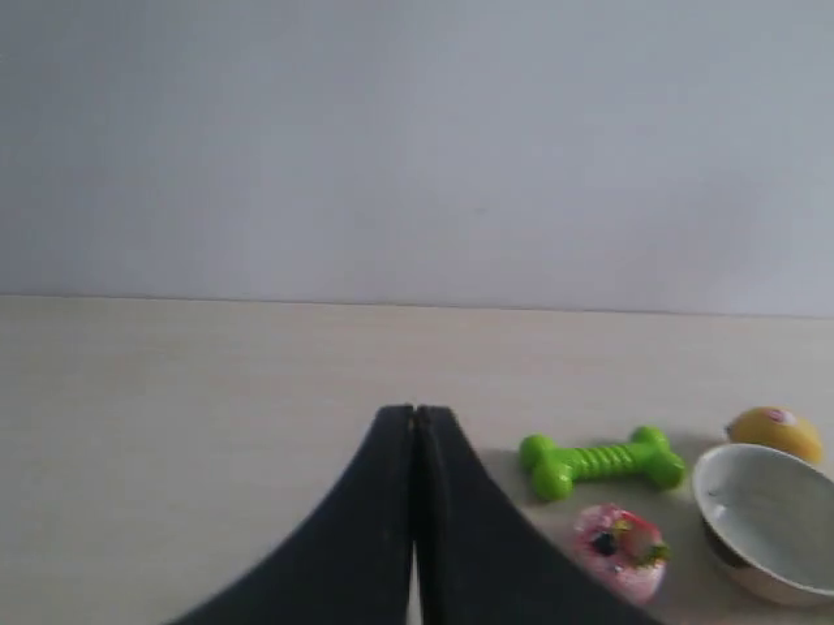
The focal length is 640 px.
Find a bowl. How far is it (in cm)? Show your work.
Position in the image: (770, 516)
Opposite edges: (762, 445), (762, 597)
Size in pixels = 597 - 445 = 152 px
Real size ≈ 12.0 cm
Distance from the camera = focal length · real size / size in pixels = 640 · 12.0 / 152 = 50.5 cm
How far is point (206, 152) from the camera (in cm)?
61.5
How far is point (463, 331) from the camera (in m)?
0.705
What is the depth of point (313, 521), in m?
0.078
